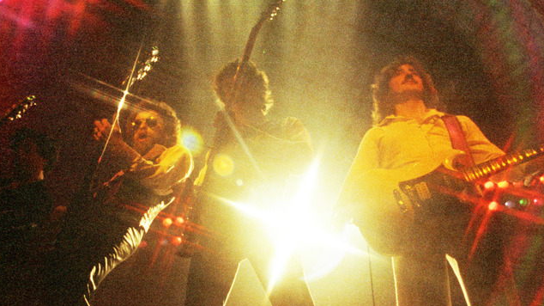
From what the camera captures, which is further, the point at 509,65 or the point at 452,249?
the point at 509,65

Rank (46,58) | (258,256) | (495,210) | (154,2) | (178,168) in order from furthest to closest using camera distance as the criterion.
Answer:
(154,2) > (46,58) > (178,168) > (258,256) > (495,210)

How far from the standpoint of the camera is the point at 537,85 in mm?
3560

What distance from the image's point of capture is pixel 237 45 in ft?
14.1

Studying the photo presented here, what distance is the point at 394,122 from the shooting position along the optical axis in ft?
7.35

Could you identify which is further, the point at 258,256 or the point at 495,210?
the point at 258,256

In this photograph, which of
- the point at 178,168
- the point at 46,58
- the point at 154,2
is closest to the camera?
the point at 178,168

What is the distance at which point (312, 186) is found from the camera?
3.31 meters

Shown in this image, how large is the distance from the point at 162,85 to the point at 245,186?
2260 mm

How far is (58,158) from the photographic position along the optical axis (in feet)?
9.95

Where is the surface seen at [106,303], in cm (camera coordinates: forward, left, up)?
(227, 120, -110)

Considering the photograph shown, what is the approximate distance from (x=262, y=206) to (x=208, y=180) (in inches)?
16.8

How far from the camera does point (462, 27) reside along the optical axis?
3.82m

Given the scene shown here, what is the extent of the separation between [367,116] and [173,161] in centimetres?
255

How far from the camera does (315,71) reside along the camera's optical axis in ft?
13.4

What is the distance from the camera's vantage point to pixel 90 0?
3.75m

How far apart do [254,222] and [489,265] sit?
1.25 metres

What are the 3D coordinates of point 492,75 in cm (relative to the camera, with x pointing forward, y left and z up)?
(372, -269, 94)

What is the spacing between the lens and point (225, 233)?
196 cm

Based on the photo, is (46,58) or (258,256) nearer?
(258,256)

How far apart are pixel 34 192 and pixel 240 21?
2.99 metres

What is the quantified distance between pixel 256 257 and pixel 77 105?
2634 millimetres

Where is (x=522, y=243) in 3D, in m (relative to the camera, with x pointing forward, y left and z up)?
(3.18, -2.66, -0.96)
